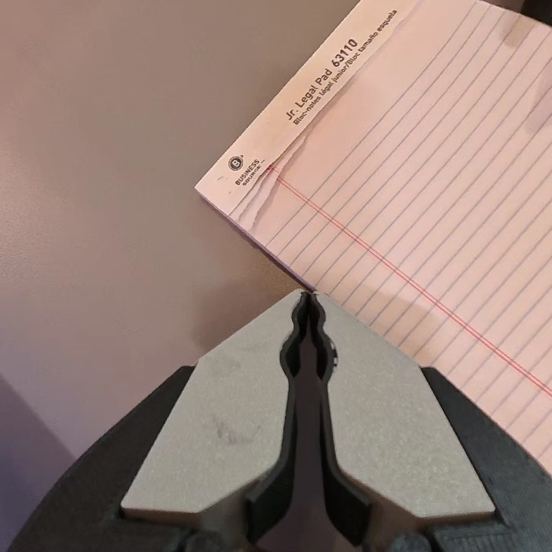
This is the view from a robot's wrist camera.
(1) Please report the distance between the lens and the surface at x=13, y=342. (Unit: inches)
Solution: Around 7.0 inches.
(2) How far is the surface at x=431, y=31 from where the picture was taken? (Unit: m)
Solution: I'd say 0.175 meters.
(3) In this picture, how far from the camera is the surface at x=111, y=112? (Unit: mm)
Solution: Its depth is about 200 millimeters.
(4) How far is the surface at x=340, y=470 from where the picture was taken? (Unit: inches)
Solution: Close to 2.6 inches.
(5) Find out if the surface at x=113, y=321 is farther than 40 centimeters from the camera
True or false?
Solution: False
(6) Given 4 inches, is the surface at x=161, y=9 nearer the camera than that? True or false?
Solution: False
